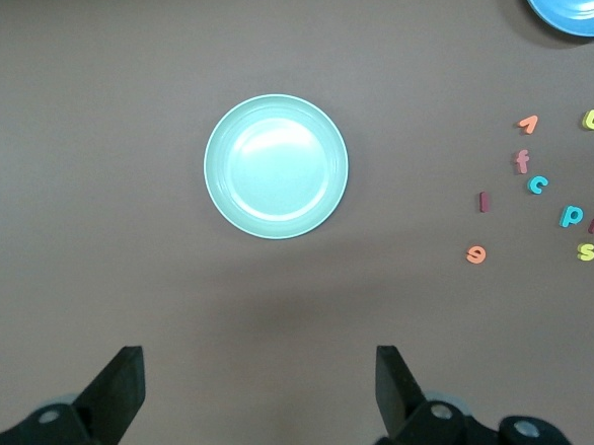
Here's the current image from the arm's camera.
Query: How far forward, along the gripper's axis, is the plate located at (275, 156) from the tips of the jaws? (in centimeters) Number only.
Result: 40.1
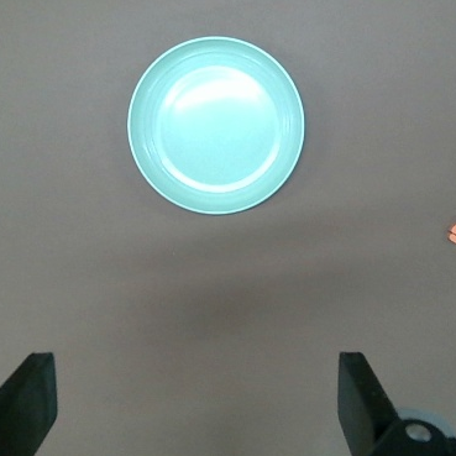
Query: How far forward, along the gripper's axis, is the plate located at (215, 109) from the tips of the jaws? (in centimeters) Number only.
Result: 39.9
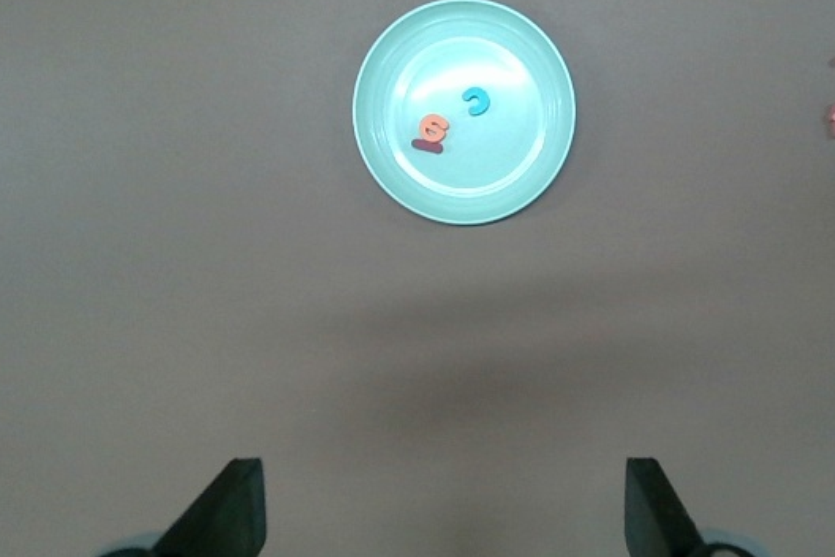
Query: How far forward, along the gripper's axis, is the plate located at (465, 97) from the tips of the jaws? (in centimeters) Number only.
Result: 40.9
